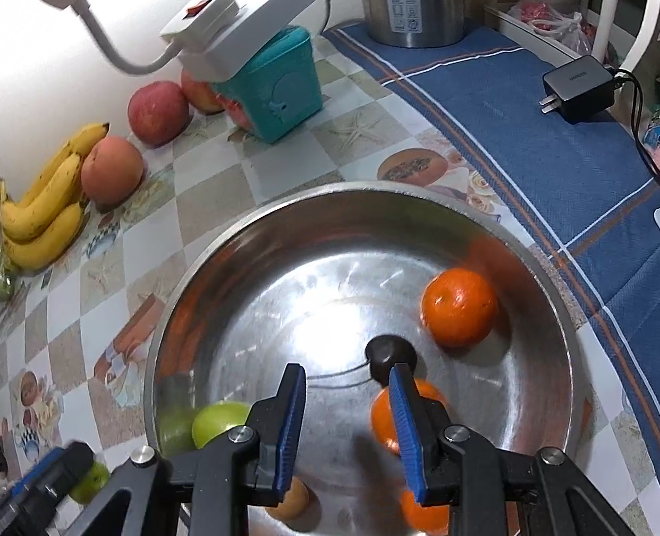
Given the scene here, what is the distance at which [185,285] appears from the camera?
183mm

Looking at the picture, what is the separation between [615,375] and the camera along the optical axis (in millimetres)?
131

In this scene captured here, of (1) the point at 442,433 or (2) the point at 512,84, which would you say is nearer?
(1) the point at 442,433

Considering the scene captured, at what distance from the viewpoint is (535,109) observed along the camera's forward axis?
0.233 metres

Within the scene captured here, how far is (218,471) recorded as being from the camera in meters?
0.060

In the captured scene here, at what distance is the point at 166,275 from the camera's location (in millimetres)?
230

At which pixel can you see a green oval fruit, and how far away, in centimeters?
[219, 422], 14.4 centimeters

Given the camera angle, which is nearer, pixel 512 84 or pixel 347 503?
pixel 347 503

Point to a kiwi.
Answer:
(290,501)

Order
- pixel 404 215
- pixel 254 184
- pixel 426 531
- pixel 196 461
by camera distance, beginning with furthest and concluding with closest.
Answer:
1. pixel 254 184
2. pixel 404 215
3. pixel 426 531
4. pixel 196 461

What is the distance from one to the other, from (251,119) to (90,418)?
28.2 centimetres

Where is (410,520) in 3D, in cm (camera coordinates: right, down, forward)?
(3.6, 11.5, 11.3)

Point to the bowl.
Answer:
[362, 189]

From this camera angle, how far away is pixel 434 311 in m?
0.149

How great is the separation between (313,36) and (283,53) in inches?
8.72

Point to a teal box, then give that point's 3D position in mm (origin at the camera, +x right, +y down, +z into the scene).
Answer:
[282, 84], at (-38, -145, 227)

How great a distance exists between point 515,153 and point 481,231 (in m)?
0.109

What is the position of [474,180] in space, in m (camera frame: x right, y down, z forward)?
(0.100, -0.063, 0.207)

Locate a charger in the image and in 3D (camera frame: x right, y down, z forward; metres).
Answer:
(580, 87), at (0.213, -0.163, 0.187)

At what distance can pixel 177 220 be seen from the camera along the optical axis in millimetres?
252

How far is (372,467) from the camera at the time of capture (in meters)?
0.147

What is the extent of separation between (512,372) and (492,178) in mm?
136
